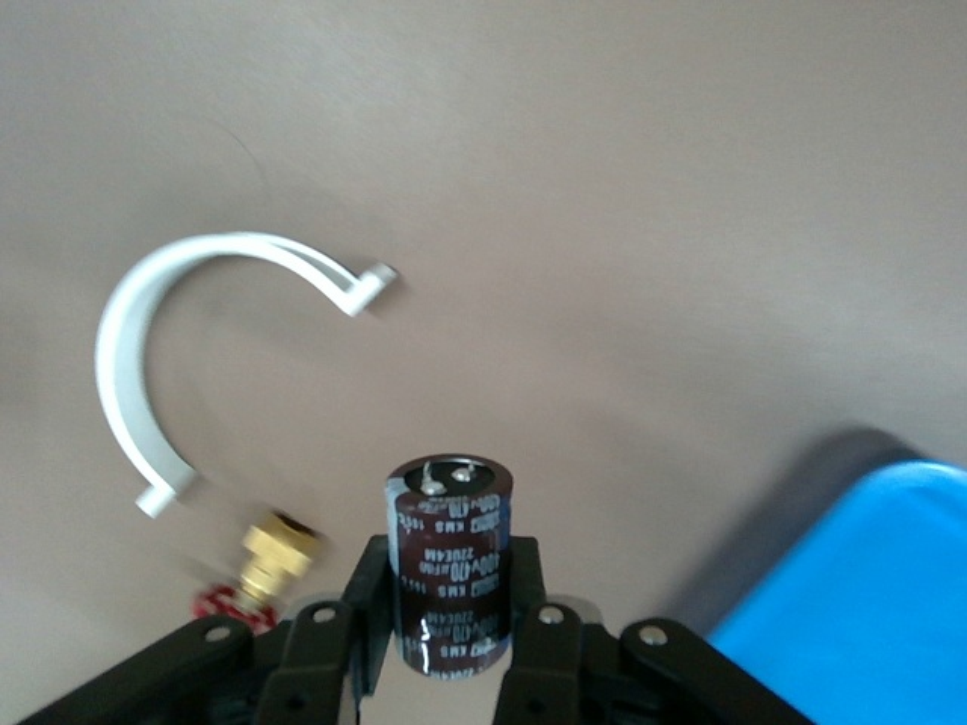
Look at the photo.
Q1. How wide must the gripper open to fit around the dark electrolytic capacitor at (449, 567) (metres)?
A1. 0.027 metres

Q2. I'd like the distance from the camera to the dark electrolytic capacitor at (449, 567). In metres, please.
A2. 0.130 metres

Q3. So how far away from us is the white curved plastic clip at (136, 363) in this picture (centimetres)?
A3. 33.0 centimetres

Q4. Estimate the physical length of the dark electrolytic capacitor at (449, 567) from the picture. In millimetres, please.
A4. 52 millimetres

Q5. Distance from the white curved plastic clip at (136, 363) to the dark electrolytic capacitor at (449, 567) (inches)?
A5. 11.0 inches

